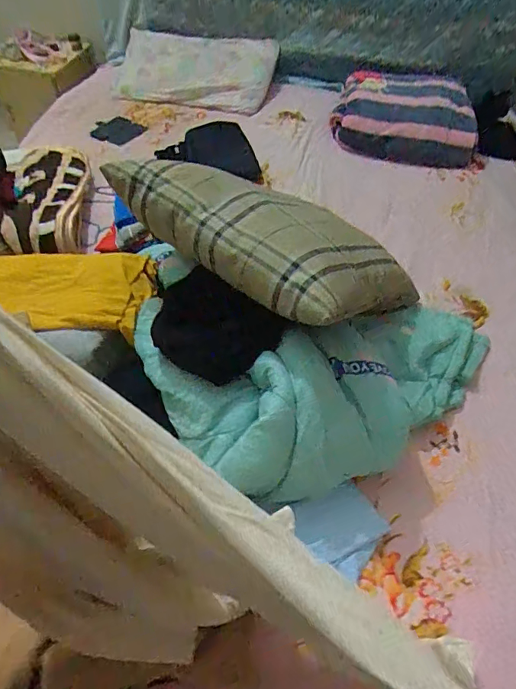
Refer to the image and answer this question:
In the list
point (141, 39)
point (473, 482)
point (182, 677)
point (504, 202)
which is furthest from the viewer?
point (141, 39)

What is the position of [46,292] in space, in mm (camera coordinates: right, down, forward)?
(-468, -115, 999)

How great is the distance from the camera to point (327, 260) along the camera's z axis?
81.0 centimetres

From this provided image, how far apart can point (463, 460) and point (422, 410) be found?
0.449 ft

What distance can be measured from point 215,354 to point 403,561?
510 millimetres

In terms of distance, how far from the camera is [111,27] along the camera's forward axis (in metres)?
1.514

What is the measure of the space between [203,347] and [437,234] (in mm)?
1005

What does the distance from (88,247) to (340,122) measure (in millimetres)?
896

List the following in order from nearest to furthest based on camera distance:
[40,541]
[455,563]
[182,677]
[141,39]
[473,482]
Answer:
[40,541], [182,677], [455,563], [473,482], [141,39]

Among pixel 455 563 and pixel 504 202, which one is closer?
pixel 455 563

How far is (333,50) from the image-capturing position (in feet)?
5.324

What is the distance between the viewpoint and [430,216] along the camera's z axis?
1498mm

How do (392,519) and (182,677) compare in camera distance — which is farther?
(392,519)

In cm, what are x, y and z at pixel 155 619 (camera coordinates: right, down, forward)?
(-14.6, 38.9, 64.2)

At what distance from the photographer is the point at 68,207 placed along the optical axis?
1233 millimetres

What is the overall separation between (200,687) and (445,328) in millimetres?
883

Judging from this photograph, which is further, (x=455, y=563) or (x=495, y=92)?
(x=495, y=92)

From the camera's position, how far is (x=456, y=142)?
1.451 meters

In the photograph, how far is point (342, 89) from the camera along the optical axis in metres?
1.551

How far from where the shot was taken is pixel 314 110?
5.179 ft

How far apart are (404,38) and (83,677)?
1888 millimetres

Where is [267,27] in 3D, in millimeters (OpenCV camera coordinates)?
(30, -1001, 1428)

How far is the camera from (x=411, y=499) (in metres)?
0.885
